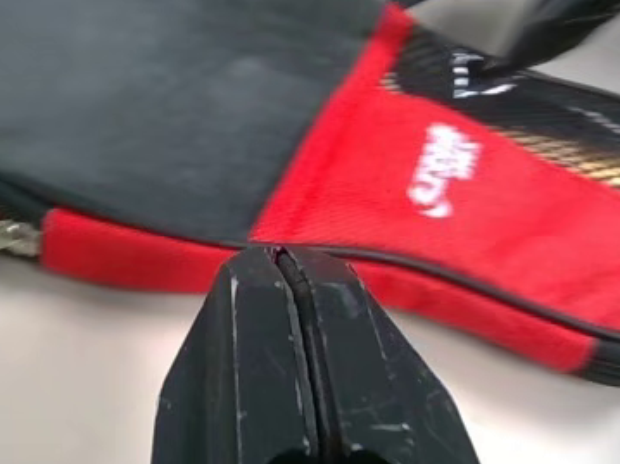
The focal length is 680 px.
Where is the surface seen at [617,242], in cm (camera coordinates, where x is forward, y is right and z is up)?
(20.9, 8.8, -0.3)

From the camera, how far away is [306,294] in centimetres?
7.7

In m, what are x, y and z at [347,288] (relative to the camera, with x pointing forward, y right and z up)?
(0.079, 0.004, -0.006)

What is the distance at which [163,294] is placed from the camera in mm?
185

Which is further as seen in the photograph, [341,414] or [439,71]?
[439,71]

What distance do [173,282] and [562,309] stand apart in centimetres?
10.4

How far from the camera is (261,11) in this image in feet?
0.815

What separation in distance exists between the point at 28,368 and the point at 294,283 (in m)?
0.113

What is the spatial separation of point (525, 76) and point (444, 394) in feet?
0.664

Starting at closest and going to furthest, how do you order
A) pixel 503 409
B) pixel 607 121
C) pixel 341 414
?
pixel 341 414 < pixel 503 409 < pixel 607 121

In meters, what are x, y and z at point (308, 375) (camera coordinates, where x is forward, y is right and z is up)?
(0.067, 0.000, -0.014)

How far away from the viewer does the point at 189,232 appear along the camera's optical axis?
0.178 meters

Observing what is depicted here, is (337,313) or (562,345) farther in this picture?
(562,345)

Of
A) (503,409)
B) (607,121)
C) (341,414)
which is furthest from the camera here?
(607,121)

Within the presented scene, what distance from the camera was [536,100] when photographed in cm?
24.1

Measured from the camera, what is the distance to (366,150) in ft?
0.691

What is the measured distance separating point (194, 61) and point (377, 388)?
180mm

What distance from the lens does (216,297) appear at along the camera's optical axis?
7.7cm

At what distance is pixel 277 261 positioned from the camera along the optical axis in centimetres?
8.7

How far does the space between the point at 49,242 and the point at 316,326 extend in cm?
12.1

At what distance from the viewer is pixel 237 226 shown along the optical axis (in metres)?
0.184

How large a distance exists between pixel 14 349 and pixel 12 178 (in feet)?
0.150

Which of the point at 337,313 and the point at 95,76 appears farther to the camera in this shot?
the point at 95,76
